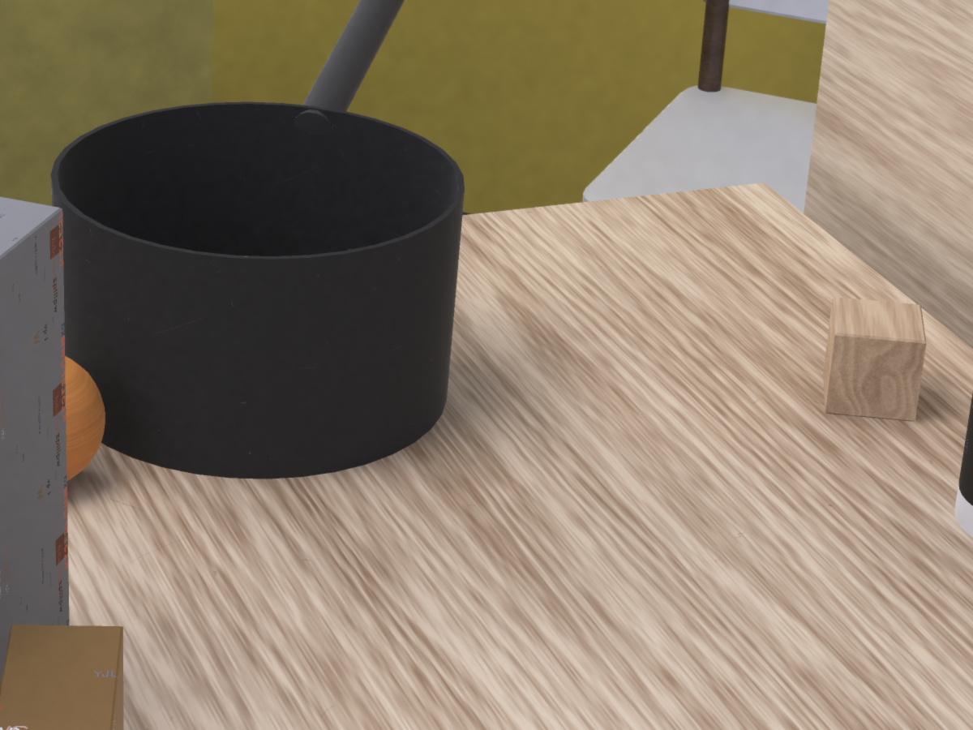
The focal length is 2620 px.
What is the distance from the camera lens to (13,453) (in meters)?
1.00

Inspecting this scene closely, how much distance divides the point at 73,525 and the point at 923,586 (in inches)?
15.19

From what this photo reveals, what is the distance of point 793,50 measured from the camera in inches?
143.25

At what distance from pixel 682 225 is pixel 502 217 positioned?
10.6cm

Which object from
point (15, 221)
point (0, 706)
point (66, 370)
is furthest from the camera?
point (66, 370)

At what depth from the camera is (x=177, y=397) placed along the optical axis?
122.3 centimetres

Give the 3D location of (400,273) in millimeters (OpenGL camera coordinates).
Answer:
(-40, 42, -1221)

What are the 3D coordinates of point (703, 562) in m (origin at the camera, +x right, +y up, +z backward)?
(0.099, -0.090, -1.191)

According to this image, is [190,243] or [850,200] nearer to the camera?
[190,243]

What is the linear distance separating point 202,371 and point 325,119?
0.658ft

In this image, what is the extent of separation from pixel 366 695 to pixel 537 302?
402 mm

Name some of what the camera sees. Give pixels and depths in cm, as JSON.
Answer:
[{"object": "block", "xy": [874, 358], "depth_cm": 131.6}]

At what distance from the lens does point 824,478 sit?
1.27 metres

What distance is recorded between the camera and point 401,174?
1.35 meters

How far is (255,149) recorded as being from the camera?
1370 millimetres

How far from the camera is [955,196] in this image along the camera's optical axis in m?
1.48

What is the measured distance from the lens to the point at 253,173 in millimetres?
1376

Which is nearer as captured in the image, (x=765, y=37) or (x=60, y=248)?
(x=60, y=248)
